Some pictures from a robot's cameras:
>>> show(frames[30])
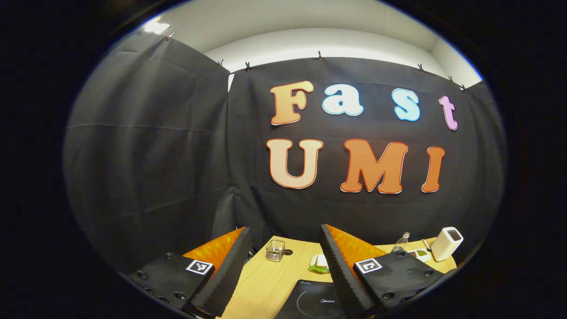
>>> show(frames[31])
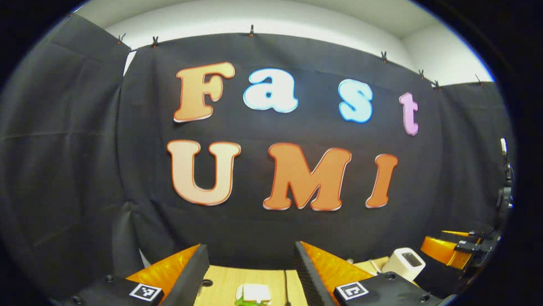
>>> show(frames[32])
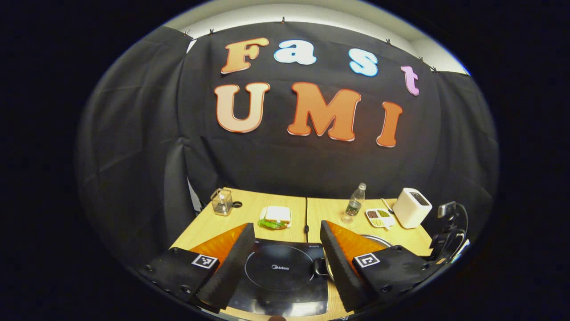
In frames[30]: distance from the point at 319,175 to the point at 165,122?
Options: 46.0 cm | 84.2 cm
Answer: 84.2 cm
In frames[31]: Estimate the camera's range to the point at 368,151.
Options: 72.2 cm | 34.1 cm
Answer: 72.2 cm
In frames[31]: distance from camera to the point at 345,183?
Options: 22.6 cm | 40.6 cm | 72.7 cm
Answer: 72.7 cm
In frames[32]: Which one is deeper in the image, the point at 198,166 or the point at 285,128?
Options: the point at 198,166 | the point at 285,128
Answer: the point at 198,166
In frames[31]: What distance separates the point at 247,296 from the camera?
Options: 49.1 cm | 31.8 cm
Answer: 49.1 cm
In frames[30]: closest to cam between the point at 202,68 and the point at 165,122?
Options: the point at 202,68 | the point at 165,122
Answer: the point at 165,122
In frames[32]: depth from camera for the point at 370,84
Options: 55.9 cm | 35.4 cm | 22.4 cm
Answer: 55.9 cm
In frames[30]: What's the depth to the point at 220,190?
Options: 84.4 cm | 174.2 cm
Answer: 84.4 cm
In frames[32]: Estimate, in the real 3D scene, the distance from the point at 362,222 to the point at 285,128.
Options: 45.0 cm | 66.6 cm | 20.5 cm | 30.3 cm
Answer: 66.6 cm
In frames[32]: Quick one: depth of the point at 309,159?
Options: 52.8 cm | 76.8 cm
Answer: 76.8 cm
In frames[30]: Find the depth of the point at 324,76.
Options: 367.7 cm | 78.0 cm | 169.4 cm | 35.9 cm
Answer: 78.0 cm
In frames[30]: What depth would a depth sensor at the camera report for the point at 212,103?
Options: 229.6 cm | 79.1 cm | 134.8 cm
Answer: 79.1 cm
